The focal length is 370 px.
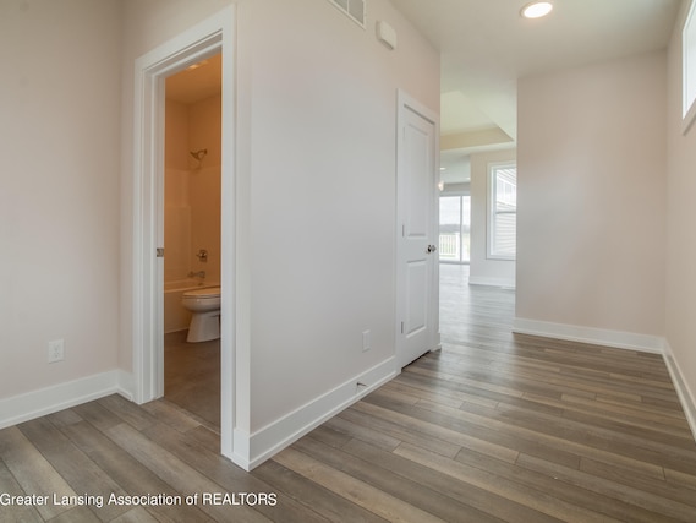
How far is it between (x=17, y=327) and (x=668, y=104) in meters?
4.89

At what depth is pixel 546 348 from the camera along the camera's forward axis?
3.30 m

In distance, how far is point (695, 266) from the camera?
204cm

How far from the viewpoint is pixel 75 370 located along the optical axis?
223 cm

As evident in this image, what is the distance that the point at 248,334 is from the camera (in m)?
1.60

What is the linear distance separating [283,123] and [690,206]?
2.46 m

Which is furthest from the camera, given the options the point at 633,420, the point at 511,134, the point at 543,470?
the point at 511,134

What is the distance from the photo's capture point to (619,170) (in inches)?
132

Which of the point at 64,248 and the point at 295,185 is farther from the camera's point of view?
the point at 64,248

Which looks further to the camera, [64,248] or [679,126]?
[679,126]

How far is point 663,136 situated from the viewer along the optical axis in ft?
10.3

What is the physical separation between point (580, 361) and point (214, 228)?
3893 mm

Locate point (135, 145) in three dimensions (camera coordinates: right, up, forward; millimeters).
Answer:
(-1290, 704, 2234)

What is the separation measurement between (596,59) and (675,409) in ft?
9.88

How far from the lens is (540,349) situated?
327 centimetres

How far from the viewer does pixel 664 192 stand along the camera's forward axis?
315cm

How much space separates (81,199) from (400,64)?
230 cm

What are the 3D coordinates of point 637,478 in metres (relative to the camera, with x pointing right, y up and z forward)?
(1.20, -0.90, 1.51)

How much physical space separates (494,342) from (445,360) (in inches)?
31.1

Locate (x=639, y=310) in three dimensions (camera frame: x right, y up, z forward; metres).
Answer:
(2.64, -0.44, 3.29)

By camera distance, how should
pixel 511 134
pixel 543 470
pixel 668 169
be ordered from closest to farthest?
1. pixel 543 470
2. pixel 668 169
3. pixel 511 134

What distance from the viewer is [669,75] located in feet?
9.84
